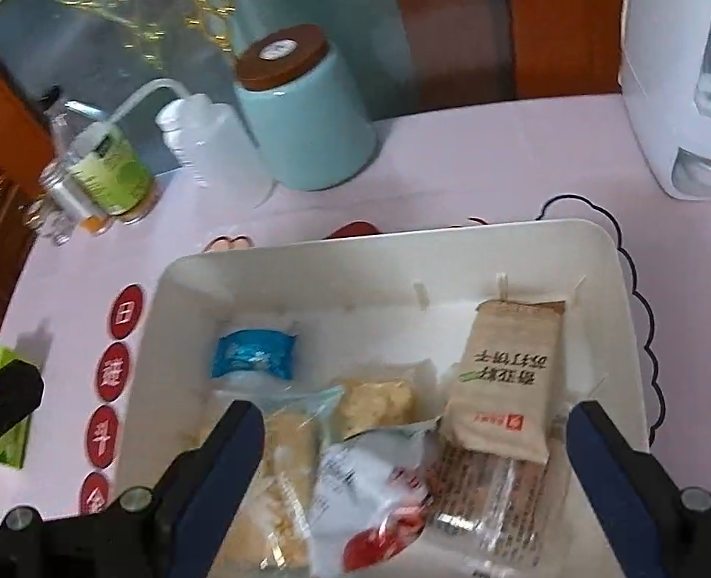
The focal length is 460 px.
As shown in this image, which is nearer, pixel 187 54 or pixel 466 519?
pixel 466 519

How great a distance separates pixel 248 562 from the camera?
0.25 m

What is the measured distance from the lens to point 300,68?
326 millimetres

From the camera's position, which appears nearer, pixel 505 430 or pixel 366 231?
pixel 505 430

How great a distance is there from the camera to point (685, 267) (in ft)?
0.92

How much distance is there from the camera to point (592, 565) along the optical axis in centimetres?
20.4

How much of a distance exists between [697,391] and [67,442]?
0.55 metres

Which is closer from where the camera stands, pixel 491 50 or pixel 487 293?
pixel 487 293

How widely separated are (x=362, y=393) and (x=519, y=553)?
139 millimetres

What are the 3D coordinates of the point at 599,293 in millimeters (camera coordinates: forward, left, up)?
(246, -147, -3)

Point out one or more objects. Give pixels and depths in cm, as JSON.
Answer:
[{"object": "white tray", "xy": [601, 306], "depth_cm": 24.0}, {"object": "brown cracker pack", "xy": [506, 381], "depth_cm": 24.7}, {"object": "blue packet", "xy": [255, 355], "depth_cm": 33.1}]

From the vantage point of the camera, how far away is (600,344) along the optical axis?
245 mm

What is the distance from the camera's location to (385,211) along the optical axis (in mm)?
392

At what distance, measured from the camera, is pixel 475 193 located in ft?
1.23

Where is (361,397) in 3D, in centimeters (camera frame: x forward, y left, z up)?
(28.4, -0.3, -6.9)

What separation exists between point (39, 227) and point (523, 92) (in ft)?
2.10

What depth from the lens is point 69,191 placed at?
457mm

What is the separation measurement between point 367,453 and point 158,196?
429mm
